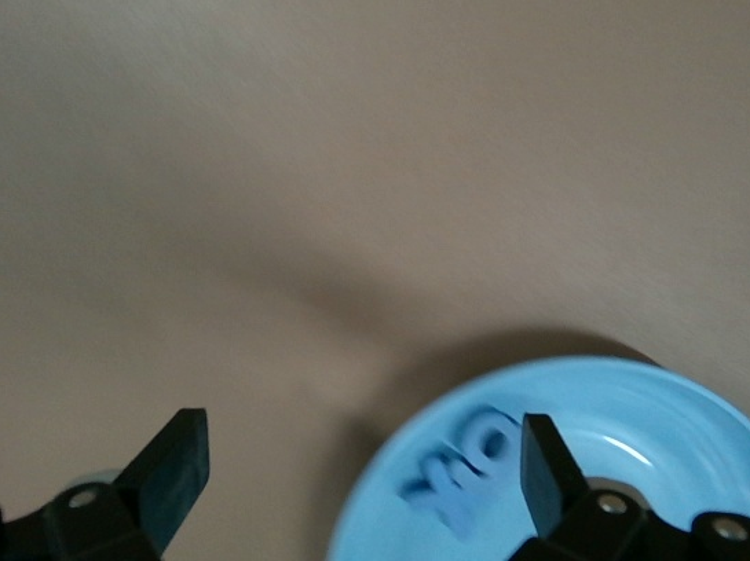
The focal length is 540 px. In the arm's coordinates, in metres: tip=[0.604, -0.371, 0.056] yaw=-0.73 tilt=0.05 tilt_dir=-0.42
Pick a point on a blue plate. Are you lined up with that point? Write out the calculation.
Blue plate: at (637, 424)
Where the gripper would land: (368, 373)
Gap right in the picture ~ 0.113 m
Gap up in the picture ~ -0.023 m
Picture right, in the arm's axes = (cos(yaw), sin(yaw)) = (cos(-0.73), sin(-0.73)) = (0.745, -0.667)
Picture up, in the arm's axes = (-sin(yaw), cos(yaw)) = (0.667, 0.745)
Move = gap right * picture right + gap up * picture up = 0.113 * (0.745, -0.667) + (-0.023) * (0.667, 0.745) = (0.069, -0.093) m
New position = tip + move = (0.604, -0.371) + (0.069, -0.093) = (0.673, -0.464) m
Distance to move = sqrt(0.069**2 + (-0.093)**2) = 0.116 m
Lined up (within 0.02 m)? 0.116 >= 0.02, so no
